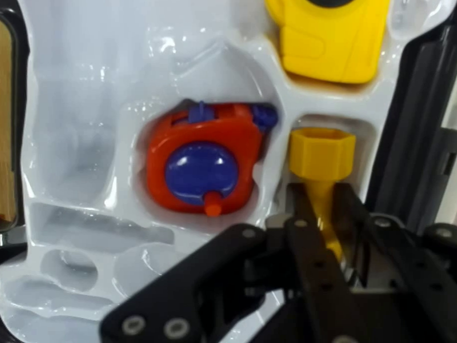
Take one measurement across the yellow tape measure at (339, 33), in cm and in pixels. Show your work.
Actual span: about 3.8 cm
Edges: (279, 33), (383, 33)
Span in pixels = 383 - 279 = 104 px
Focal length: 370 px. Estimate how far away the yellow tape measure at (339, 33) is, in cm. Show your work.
Distance from the camera = focal length * actual span / span in pixels = 370 * 3.8 / 104 = 13.5 cm
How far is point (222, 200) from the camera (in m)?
0.163
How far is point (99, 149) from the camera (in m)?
0.182
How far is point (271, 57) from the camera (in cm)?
14.5
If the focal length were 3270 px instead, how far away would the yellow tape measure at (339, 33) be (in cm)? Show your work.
Distance from the camera = focal length * actual span / span in pixels = 3270 * 3.8 / 104 = 119.5 cm
